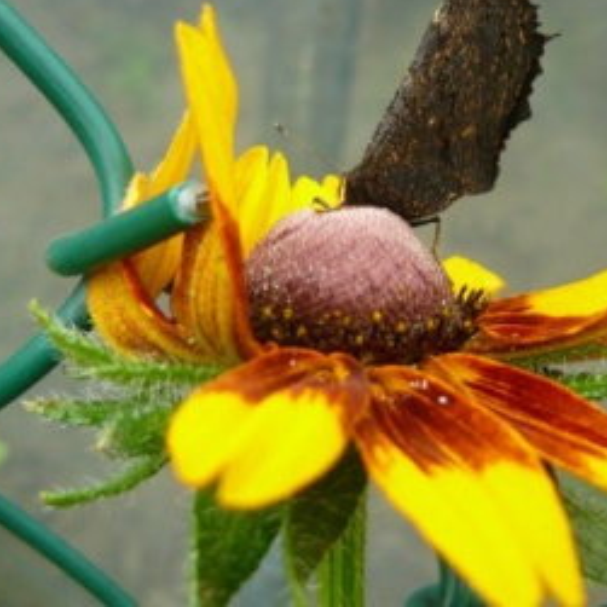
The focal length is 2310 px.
Operator: Tell me how long the flower center @ [354, 288] is, end to end.
Robot: 2.3 cm.
Operator: What distance separates the flower center @ [354, 288] from the camera?
Robot: 22.5 cm.
